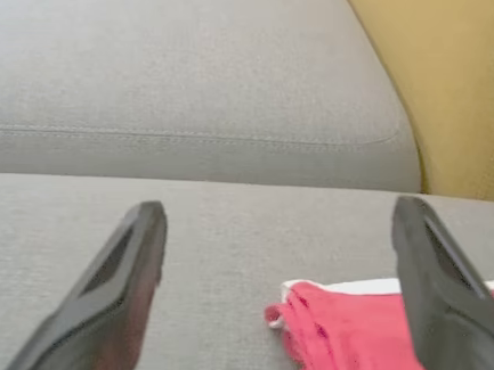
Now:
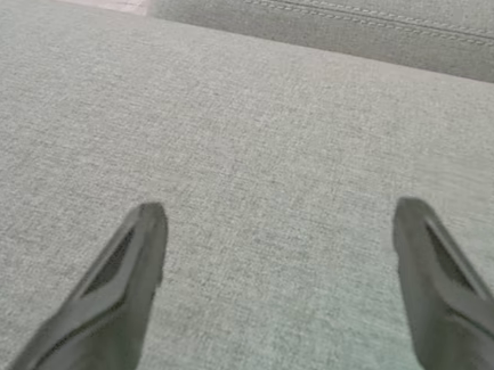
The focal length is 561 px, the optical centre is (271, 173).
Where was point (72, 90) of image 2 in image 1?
out of view
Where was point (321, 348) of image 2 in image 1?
out of view
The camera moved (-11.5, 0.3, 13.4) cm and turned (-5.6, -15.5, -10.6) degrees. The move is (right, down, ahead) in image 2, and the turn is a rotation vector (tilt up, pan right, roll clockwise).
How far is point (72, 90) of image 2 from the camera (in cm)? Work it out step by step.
In image 1: out of view, so can't triangulate
Depth ~ 23.2 cm
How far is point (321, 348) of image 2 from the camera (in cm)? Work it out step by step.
In image 1: out of view, so can't triangulate
Depth ~ 14.7 cm
